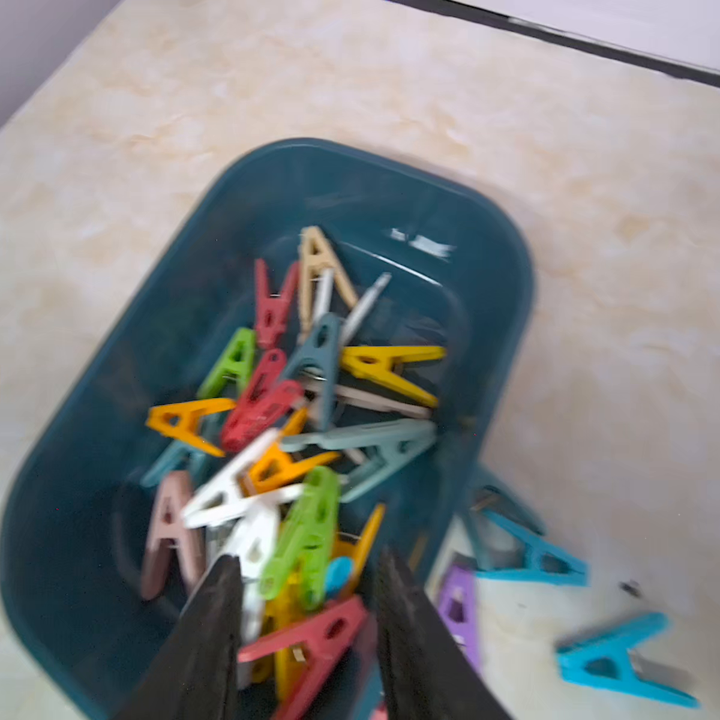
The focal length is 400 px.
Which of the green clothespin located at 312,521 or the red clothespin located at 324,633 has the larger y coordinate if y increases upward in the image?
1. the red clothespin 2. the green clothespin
2
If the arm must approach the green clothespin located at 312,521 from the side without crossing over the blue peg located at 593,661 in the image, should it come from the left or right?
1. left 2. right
1
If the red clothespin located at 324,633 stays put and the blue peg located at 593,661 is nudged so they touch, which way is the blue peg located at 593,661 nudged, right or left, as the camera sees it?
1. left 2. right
1
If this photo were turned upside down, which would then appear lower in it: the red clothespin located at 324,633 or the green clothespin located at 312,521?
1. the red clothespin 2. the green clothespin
2
